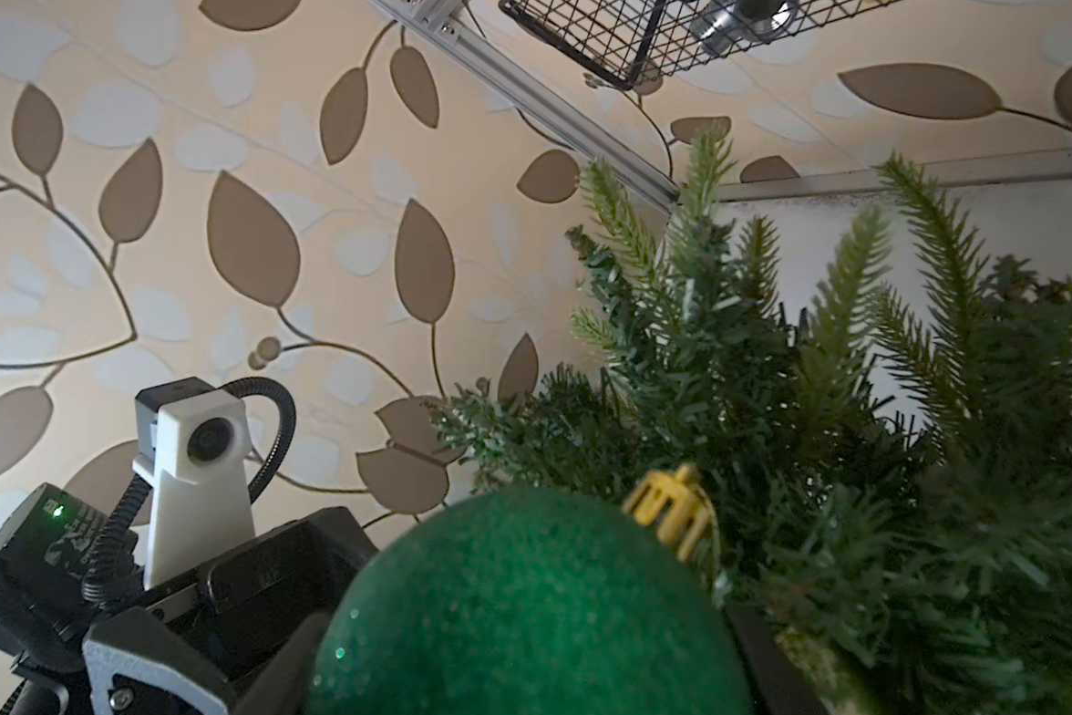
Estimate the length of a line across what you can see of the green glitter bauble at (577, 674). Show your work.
Physical size ≈ 5.6 cm
Opposite edges: (314, 674), (744, 674)
Size in pixels = 744 − 314 = 430 px
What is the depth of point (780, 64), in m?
0.54
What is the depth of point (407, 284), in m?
0.81
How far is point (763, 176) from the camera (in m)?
0.74
